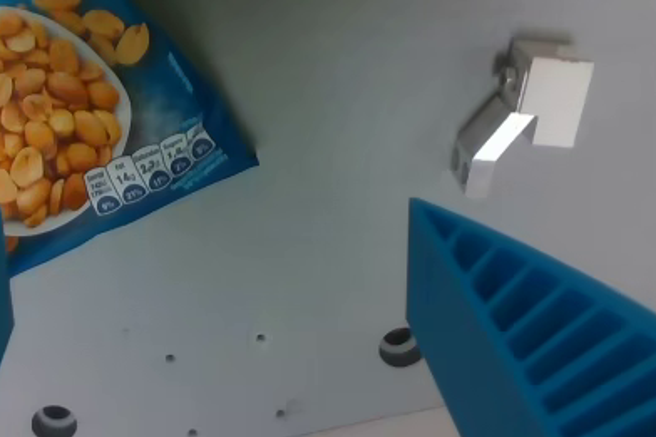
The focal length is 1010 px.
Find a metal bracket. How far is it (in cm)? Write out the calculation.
Position in the image: (539, 101)
Edge pixels: (486, 102), (561, 146)
Size in pixels = sqrt((561 - 486)**2 + (146 - 102)**2) = 87 px
Actual size ~ 2.3 cm
Distance = focal length * actual size / size in pixels = 1010 * 2.3 / 87 = 26.7 cm
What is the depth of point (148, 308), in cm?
30.7
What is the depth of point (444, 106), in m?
0.281
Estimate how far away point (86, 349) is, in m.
0.313
